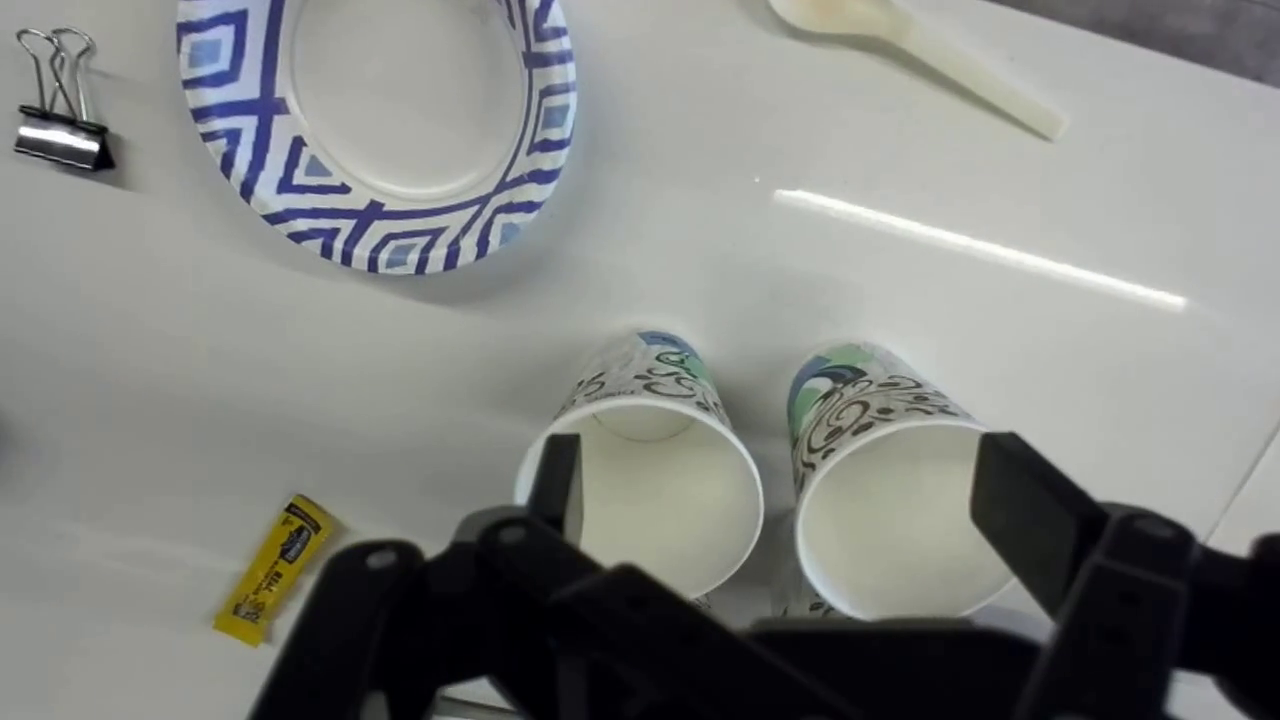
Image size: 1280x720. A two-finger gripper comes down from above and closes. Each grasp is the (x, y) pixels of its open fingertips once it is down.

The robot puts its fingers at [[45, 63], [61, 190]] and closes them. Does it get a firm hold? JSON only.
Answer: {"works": true}

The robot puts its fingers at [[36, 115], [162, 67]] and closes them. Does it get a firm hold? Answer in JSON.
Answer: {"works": false, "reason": "finger_hits_object"}

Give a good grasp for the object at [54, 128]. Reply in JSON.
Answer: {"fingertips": [[12, 158], [138, 119]]}

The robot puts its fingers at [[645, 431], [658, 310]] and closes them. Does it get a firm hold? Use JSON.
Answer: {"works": true}

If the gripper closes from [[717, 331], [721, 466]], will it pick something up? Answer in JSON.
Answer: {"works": true}

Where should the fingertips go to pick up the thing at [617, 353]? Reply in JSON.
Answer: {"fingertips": [[564, 380], [761, 422]]}

